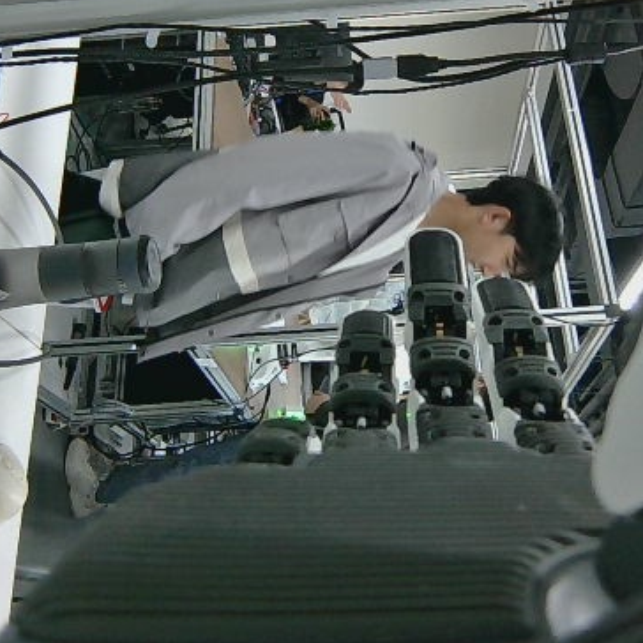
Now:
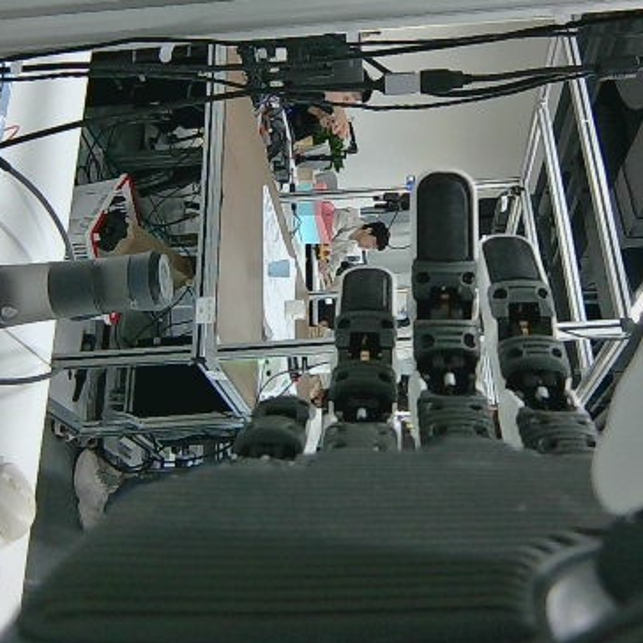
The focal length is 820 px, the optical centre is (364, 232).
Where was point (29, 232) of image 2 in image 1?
[19, 218]
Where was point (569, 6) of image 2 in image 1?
out of view
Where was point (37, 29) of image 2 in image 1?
[27, 15]
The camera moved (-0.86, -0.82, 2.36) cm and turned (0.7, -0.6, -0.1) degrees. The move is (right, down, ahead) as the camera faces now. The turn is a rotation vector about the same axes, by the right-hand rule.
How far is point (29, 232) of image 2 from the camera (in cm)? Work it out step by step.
Match in image 1: (19, 218)
Lens distortion: small
Without the rotation = (19, 218) rotated by (-0.7, 0.6, 0.1) degrees = (29, 227)
Shift in y = 227 − 232 = -5 px, too small to triangulate
Depth ≈ 116.2 cm
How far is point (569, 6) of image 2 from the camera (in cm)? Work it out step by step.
Match in image 1: out of view, so can't triangulate
Depth ≈ 56.2 cm
